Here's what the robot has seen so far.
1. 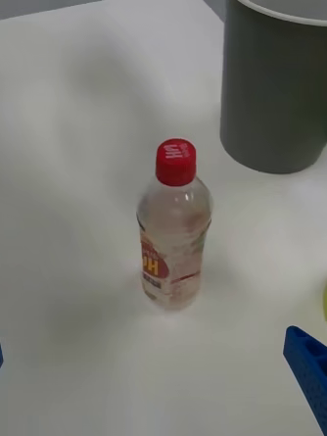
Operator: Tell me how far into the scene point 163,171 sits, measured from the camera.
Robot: 29.0 cm
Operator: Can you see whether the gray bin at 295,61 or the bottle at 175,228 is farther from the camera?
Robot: the gray bin
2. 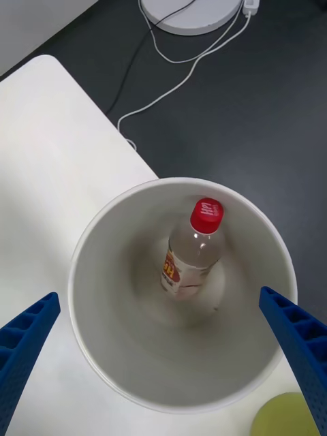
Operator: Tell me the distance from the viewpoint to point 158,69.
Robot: 141.8 cm
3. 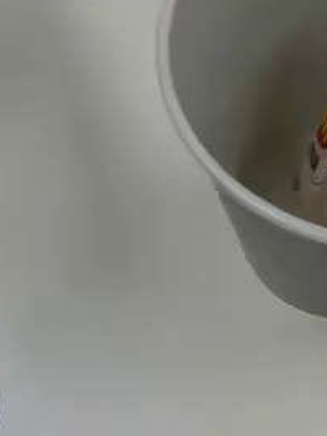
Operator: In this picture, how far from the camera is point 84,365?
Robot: 48.1 cm
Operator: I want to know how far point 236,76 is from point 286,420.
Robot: 23.5 cm
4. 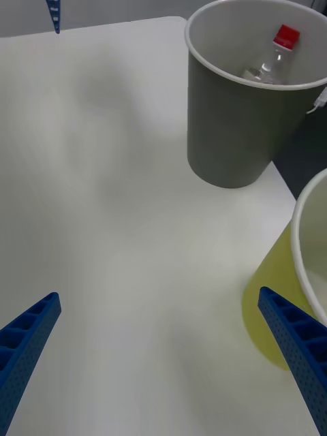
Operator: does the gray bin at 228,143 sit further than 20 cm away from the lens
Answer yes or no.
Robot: yes
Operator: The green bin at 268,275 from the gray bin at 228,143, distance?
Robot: 20.5 cm
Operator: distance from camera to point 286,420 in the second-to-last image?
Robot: 44.2 cm
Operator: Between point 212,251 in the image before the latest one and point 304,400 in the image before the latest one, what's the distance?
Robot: 12.9 cm
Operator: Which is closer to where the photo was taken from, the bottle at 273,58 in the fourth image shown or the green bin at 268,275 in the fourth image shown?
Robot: the green bin
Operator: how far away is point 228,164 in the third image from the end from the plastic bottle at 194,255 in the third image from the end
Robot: 104.7 cm
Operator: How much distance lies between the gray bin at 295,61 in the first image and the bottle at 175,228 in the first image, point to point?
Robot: 23.6 cm
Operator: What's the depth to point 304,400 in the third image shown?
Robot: 44.5 cm
